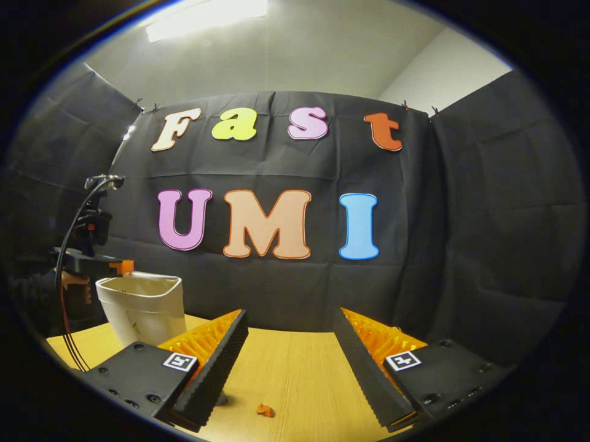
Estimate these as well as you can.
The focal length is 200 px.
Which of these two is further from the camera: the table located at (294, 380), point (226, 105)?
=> point (226, 105)
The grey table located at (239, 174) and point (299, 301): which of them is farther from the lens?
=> I don't see a grey table.
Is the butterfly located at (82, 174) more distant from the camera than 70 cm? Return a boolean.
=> I can't tell, because I don't see any butterfly.
